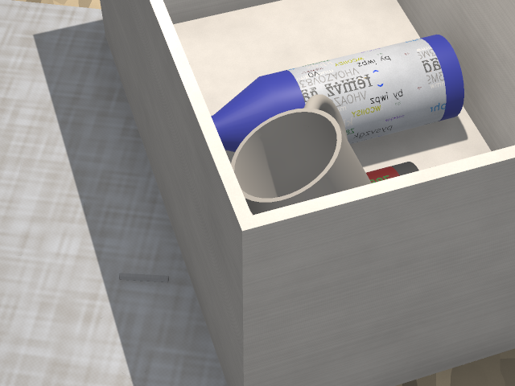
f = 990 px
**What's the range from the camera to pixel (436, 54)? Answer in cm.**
73.7

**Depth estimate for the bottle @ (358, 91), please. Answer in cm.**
72.0

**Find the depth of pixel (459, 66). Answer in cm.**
73.6

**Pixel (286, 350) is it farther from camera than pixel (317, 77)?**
no

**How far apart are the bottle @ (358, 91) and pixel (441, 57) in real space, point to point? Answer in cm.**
7.1

